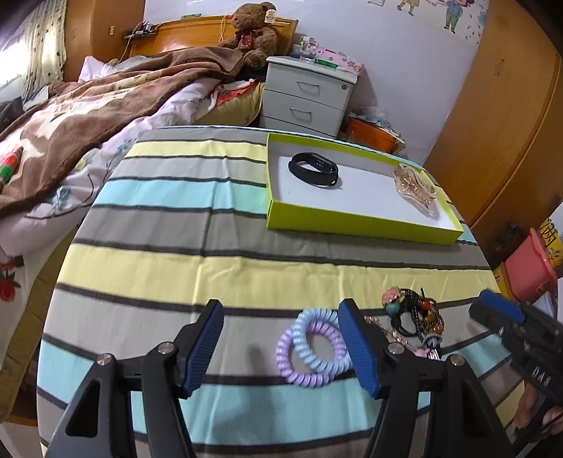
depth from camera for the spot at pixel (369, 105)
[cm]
117.9
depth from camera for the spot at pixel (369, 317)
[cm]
17.4
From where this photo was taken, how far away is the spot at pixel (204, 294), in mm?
162
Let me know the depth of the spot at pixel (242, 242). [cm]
20.3
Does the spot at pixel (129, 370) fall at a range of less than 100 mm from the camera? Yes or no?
yes
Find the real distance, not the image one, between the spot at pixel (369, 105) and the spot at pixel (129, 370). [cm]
151.9
